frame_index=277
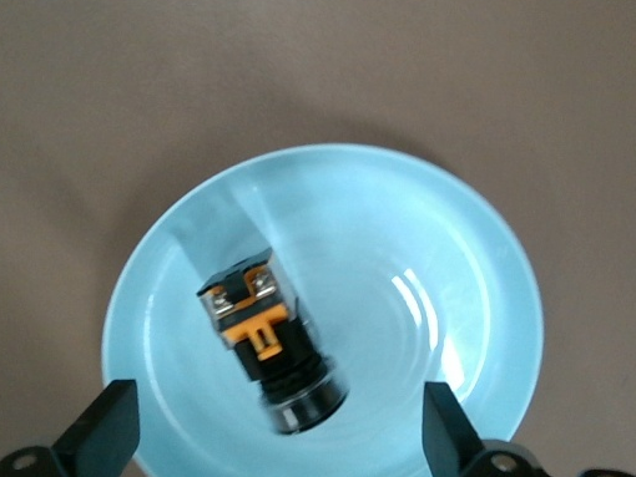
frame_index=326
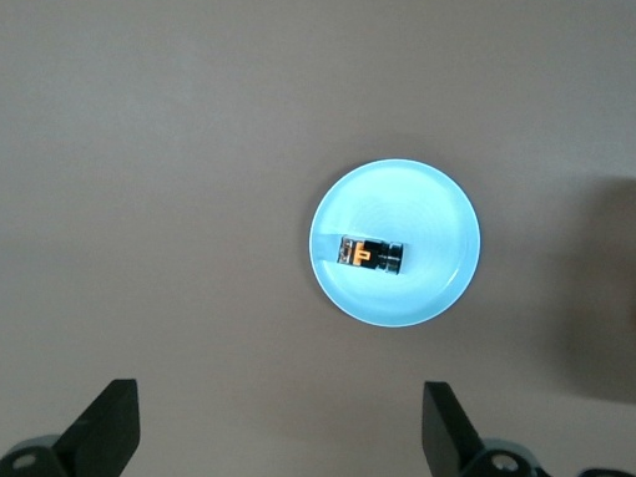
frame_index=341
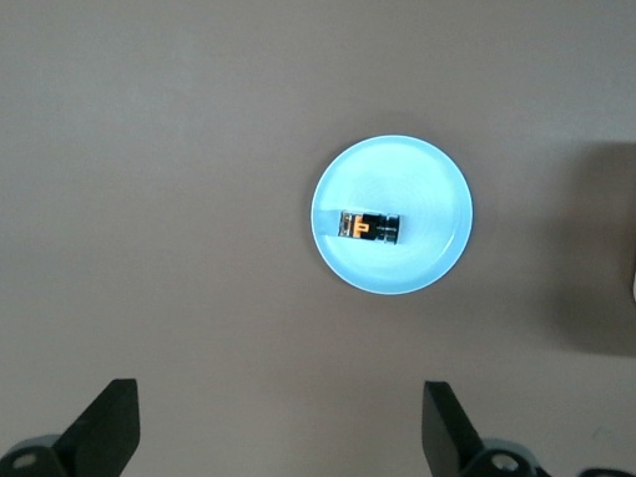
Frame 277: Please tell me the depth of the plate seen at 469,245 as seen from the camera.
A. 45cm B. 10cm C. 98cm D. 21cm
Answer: D
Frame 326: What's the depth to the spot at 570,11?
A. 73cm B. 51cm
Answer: B
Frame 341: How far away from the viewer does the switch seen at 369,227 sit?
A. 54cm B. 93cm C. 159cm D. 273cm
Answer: A
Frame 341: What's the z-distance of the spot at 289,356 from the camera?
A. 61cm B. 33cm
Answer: A
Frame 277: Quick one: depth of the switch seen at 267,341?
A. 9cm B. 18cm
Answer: B
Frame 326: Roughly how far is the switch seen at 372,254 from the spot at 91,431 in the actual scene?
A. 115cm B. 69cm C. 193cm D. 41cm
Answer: D
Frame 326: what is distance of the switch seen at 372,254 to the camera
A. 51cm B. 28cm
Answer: A
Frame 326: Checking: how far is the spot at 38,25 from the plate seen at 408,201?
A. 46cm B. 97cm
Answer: A
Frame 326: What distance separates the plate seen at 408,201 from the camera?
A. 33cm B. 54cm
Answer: B
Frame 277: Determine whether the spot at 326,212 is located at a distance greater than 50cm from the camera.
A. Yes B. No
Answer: B
